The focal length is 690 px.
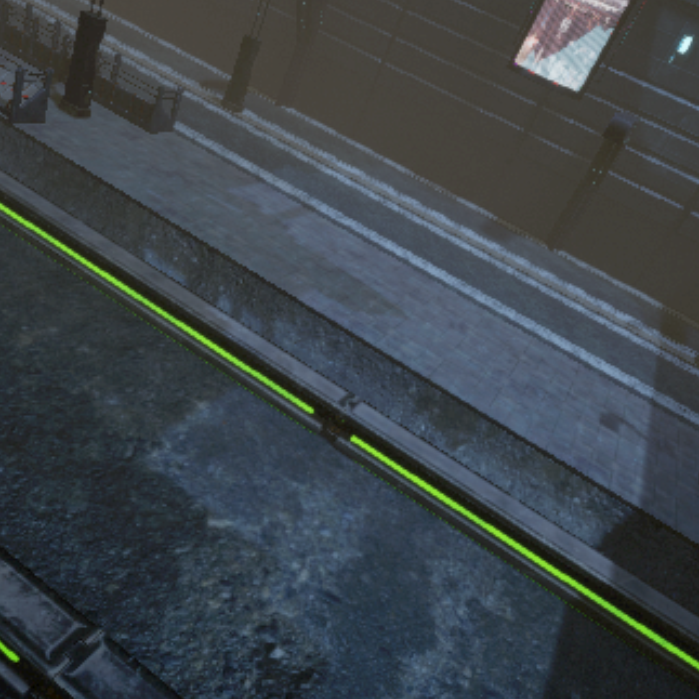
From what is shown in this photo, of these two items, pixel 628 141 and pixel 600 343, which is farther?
pixel 628 141

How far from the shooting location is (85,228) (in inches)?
541

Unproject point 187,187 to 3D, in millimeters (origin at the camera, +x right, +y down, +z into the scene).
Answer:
(-4029, -3944, 16781)

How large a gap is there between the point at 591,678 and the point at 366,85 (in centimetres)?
2285

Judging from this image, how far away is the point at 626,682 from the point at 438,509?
12.0 ft

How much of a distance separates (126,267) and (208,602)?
710 centimetres

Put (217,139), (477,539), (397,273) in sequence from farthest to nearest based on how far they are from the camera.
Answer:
1. (217,139)
2. (397,273)
3. (477,539)

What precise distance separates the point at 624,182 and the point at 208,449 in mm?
19296

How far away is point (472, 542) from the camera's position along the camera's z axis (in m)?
11.7

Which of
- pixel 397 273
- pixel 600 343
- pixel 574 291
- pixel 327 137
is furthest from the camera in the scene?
pixel 327 137

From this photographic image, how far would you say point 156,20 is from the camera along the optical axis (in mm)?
29941

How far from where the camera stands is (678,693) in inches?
420

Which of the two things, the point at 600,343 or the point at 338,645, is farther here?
the point at 600,343

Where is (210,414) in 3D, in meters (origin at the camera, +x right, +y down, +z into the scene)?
(-2.40, 1.12, 11.61)

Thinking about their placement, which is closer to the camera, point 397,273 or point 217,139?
point 397,273

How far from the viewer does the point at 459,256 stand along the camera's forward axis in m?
20.7

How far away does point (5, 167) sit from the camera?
50.7ft

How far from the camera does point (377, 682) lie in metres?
8.56

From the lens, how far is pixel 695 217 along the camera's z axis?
2403 centimetres

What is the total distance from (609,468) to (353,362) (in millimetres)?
5187

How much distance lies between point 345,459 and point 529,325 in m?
8.00

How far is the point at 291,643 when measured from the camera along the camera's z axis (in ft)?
27.9

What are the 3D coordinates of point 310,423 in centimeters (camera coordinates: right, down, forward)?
(-74, 133, 1229)
